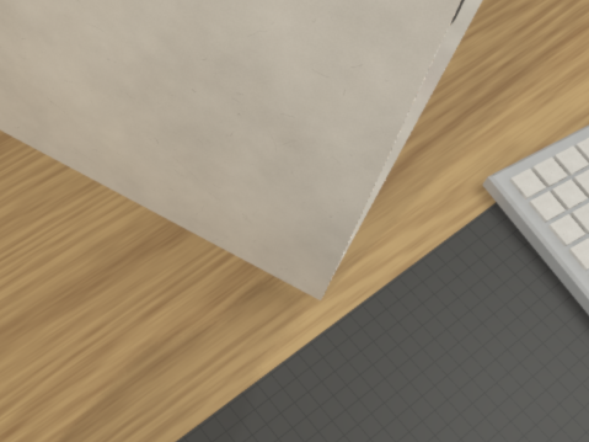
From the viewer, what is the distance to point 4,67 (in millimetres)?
501

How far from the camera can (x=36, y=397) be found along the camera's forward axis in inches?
19.16

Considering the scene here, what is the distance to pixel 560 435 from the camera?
0.528 metres

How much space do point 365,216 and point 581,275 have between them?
13.4 cm

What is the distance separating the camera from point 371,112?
39.0 cm

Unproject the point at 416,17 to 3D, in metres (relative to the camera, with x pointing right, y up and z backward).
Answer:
(0.045, 0.075, -0.337)

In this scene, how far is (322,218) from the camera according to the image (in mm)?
472

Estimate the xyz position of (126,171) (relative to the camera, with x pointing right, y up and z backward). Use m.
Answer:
(-0.100, 0.029, -0.531)

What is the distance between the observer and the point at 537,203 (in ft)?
1.914

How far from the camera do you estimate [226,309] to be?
20.92 inches

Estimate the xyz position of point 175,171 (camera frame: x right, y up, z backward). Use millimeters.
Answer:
(-67, 28, -505)

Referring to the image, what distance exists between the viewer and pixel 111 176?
0.545m

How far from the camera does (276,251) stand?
1.716 ft
